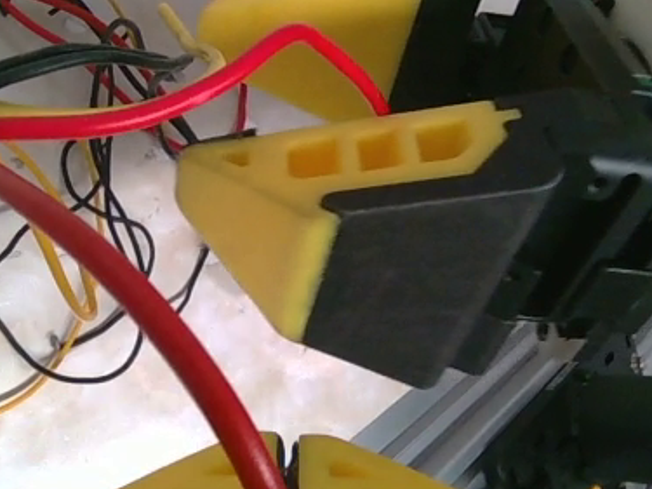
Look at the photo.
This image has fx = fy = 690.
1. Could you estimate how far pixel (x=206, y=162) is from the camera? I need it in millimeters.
The depth of pixel (x=206, y=162) is 128 millimeters.
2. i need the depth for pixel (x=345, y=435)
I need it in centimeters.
Pixel (x=345, y=435) has a depth from the camera of 30.5 centimeters.
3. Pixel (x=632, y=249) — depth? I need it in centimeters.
Looking through the camera, pixel (x=632, y=249) is about 13.4 centimeters away.
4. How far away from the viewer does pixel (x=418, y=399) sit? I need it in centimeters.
Pixel (x=418, y=399) is at a depth of 34.4 centimeters.
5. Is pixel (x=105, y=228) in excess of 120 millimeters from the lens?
yep
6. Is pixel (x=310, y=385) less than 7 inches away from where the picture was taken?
nope
